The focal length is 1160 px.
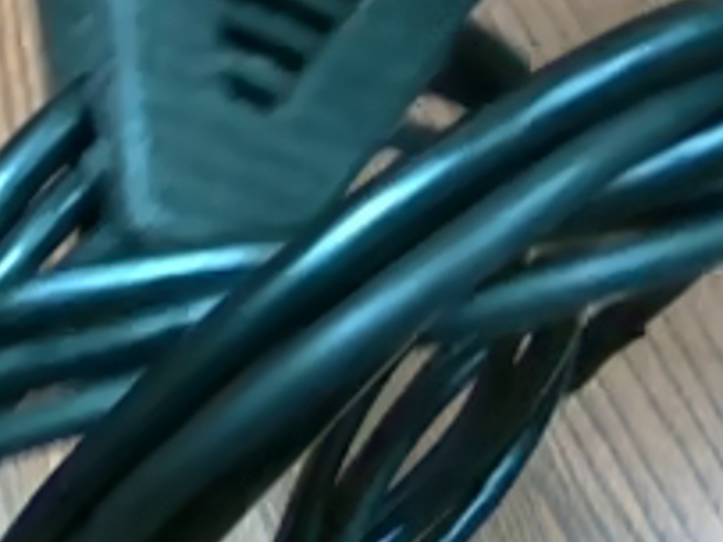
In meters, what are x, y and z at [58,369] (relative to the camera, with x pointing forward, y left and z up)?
(0.087, 0.023, -0.008)

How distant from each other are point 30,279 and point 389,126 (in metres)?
0.033

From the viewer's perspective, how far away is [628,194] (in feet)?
0.324

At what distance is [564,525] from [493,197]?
33.7 centimetres

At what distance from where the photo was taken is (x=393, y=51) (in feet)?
0.331

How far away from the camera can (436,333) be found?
9.2 centimetres

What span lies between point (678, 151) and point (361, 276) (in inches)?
1.15

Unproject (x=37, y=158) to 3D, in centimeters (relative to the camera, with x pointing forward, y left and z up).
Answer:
(9.3, 2.7, 0.9)

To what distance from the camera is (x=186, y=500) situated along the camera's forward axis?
87mm

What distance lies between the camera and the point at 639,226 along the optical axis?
101mm

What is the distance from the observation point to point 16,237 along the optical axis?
3.62 inches

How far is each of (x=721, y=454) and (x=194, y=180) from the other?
0.363 metres

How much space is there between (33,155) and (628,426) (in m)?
0.360

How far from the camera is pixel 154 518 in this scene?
0.087m

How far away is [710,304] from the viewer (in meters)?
0.449

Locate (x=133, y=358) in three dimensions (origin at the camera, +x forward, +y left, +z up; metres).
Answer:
(0.088, 0.018, -0.007)

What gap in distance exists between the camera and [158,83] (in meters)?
0.092
